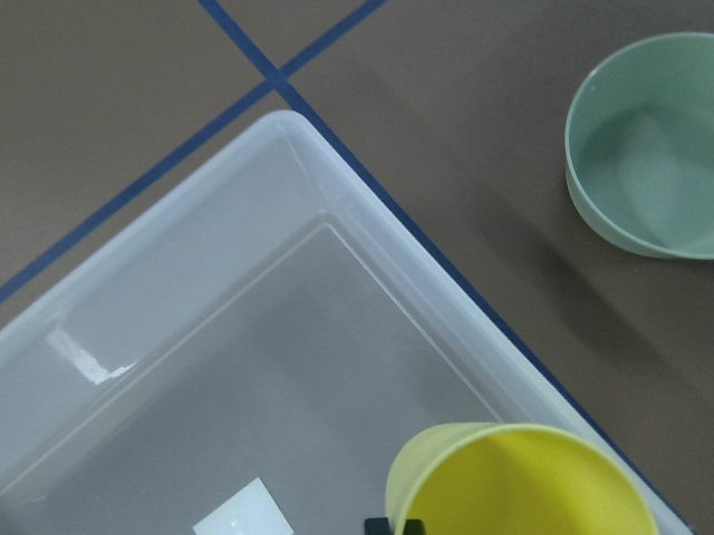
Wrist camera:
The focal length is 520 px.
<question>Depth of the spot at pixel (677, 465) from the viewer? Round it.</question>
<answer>26 centimetres</answer>
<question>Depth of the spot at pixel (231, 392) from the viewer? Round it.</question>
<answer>29 centimetres</answer>
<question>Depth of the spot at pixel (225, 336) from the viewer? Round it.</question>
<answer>30 centimetres</answer>
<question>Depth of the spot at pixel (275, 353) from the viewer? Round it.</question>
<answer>29 centimetres</answer>
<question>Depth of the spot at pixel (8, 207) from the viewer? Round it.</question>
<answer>33 centimetres</answer>
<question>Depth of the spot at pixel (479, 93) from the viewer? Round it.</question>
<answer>31 centimetres</answer>
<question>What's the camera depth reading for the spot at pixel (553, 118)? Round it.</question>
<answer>30 centimetres</answer>
